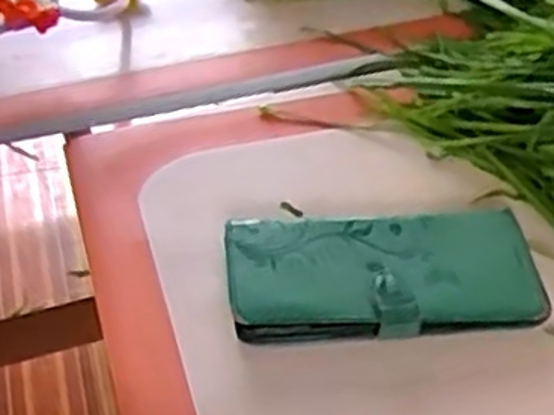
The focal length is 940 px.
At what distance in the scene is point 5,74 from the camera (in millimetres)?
624

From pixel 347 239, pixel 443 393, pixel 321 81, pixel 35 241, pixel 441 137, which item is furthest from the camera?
pixel 35 241

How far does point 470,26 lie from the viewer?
0.68 meters

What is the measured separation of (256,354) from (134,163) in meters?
0.15

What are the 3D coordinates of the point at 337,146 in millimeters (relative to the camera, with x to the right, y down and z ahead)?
(38, -38, 587)

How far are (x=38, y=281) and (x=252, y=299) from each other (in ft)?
3.65

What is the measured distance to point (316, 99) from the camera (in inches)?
24.31

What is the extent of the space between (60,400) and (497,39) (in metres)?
0.93

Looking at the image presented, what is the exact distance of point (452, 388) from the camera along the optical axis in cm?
45.7

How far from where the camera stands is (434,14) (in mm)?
696

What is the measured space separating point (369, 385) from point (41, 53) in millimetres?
318

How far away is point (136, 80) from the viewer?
24.77 inches

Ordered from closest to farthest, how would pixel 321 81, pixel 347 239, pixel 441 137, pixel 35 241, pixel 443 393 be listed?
pixel 443 393
pixel 347 239
pixel 441 137
pixel 321 81
pixel 35 241

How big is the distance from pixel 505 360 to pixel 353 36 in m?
0.29

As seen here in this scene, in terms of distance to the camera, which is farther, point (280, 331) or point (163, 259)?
point (163, 259)

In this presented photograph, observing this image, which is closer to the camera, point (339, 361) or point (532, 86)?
point (339, 361)

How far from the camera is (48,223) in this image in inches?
59.73

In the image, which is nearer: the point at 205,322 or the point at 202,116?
the point at 205,322

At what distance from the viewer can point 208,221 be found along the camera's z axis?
53.2 centimetres

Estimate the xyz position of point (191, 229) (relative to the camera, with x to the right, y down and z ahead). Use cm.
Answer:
(-4.8, 1.2, 52.8)

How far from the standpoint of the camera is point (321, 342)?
18.67 inches

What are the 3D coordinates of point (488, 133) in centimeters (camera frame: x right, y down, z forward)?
(12.3, -4.3, 55.3)

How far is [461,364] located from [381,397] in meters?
0.04
